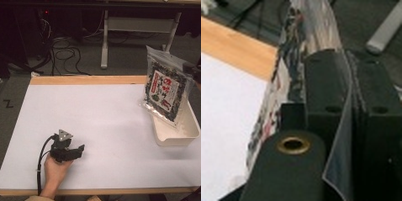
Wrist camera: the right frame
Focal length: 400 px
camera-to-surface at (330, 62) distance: 10.6 cm
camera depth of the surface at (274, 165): 6.9 cm
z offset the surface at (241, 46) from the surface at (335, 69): 51.4 cm
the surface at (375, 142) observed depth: 8.1 cm
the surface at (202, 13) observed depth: 158.3 cm
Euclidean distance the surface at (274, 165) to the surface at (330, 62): 4.4 cm
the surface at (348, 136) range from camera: 8.4 cm
